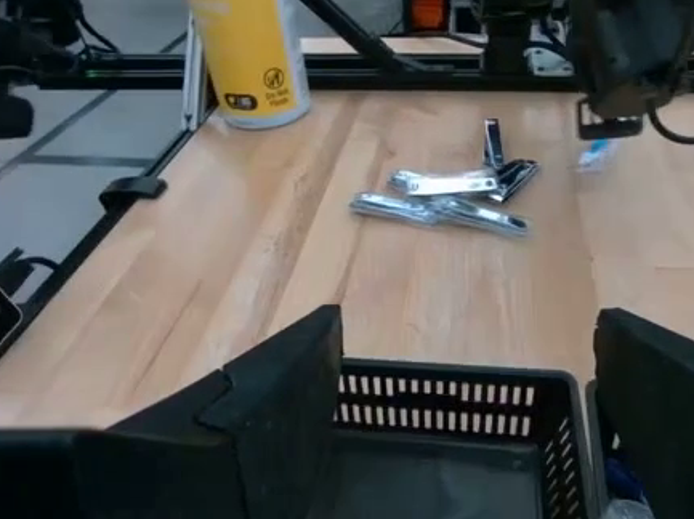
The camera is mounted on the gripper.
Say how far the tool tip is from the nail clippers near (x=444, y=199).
approx 34.5 cm
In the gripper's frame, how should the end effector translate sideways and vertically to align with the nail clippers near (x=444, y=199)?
right 1.4 cm, down 7.2 cm
